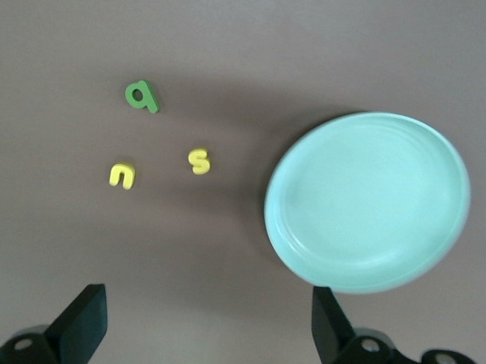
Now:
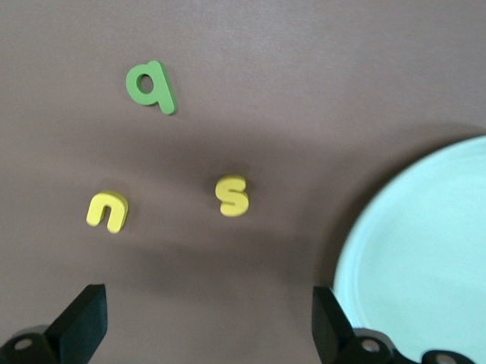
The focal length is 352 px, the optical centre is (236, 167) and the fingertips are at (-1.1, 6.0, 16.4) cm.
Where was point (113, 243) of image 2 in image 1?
[127, 197]
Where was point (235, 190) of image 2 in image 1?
[201, 157]
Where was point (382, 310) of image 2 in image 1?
[302, 226]
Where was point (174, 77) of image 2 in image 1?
[157, 89]
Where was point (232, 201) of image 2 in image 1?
[199, 164]
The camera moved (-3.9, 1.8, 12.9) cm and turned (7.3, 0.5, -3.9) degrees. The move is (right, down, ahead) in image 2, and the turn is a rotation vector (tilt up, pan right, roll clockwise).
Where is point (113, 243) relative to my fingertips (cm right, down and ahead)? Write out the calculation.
Match in image 1: (127, 197)
Lens distortion: small, but there's too little parallax to triangulate reliably
Estimated depth: about 24.1 cm
Right of the camera = (x - centre x) * depth / focal length = (113 - 236) * 24.1 / 352 = -8.4 cm
Down from the camera = (y - centre y) * depth / focal length = (243 - 167) * 24.1 / 352 = 5.2 cm
From the fingertips = (right, down, depth) - fingertips = (-8.4, 5.2, 24.1) - (-1.1, 6.0, 16.4) = (-7.3, -0.8, 7.7) cm
Is that point where the fingertips would close? no
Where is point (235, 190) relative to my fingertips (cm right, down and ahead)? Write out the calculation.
Match in image 1: (201, 157)
Lens distortion: small
Without the rotation = (201, 157) rotated by (-7.3, -0.5, 3.9) degrees = (197, 199)
Shift in x = 197 - 235 = -38 px
Pixels from centre = 197 - 236 = -39 px
Depth = (focal length * move right - pixels from centre * move ahead) / shift = (352 * (-3.9) - (-39) * 12.9) / (-38) = (-1372.8 - (-503.1)) / (-38) = -869.7 / (-38) = 22.9 cm
Right of the camera = (x - centre x) * depth / focal length = (235 - 236) * 22.9 / 352 = -0.1 cm
Down from the camera = (y - centre y) * depth / focal length = (190 - 167) * 22.9 / 352 = 1.5 cm
From the fingertips = (right, down, depth) - fingertips = (-0.1, 1.5, 22.9) - (-1.1, 6.0, 16.4) = (1.0, -4.5, 6.5) cm
Is that point where the fingertips would close? no
